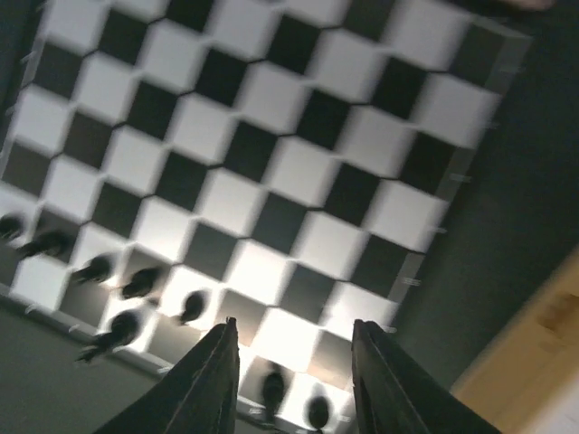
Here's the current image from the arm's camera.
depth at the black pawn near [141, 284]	21 cm
